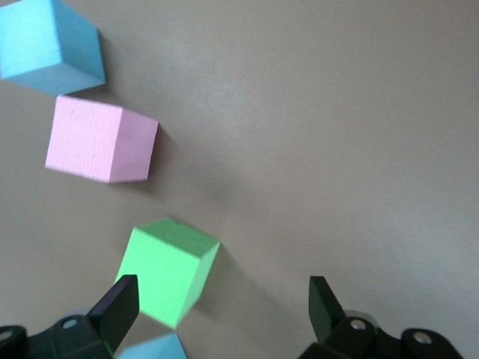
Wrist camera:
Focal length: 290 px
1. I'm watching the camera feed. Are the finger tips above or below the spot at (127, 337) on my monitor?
above
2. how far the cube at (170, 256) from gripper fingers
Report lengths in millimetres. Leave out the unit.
75
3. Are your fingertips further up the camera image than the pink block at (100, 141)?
no
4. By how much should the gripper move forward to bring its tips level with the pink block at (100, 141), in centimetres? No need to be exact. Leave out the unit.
7
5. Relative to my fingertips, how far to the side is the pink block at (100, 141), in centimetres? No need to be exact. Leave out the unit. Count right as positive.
-10
